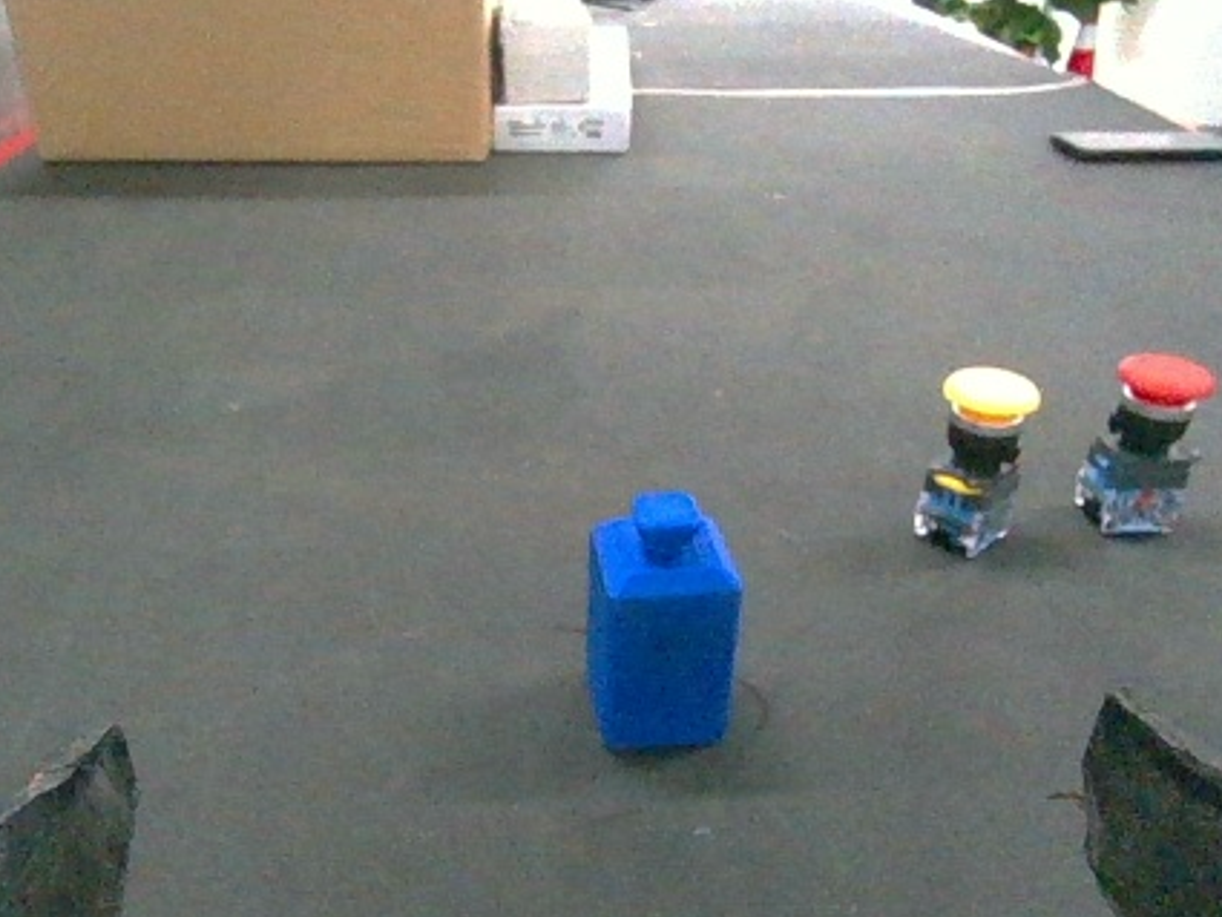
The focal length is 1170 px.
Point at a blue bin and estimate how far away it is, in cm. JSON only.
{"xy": [659, 573], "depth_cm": 39.3}
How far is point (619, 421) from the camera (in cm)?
65.8
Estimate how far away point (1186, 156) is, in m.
1.151
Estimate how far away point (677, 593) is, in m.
0.388
